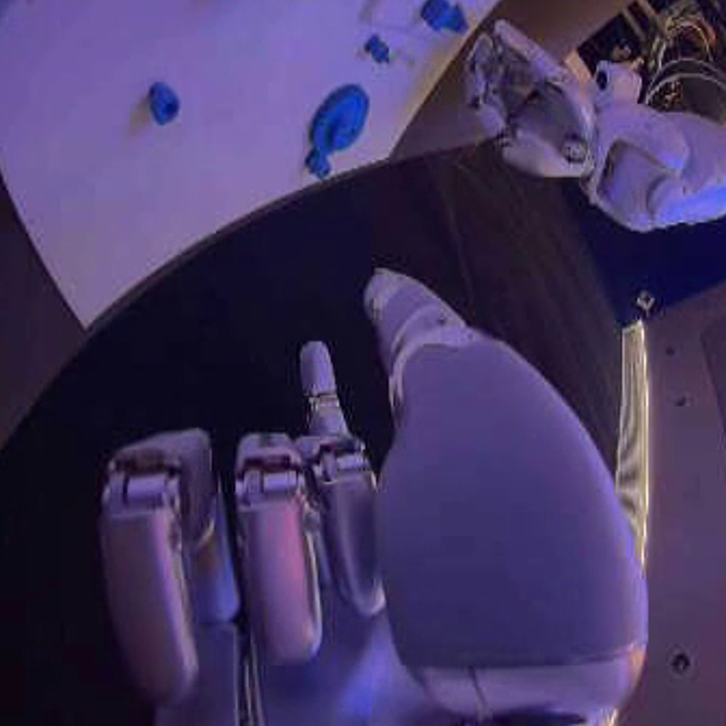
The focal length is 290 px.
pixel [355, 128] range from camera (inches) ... 9.5
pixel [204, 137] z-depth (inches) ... 6.0
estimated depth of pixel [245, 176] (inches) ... 8.5
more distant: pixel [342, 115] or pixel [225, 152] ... pixel [342, 115]
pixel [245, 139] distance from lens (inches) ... 7.2
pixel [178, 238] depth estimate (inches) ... 8.1
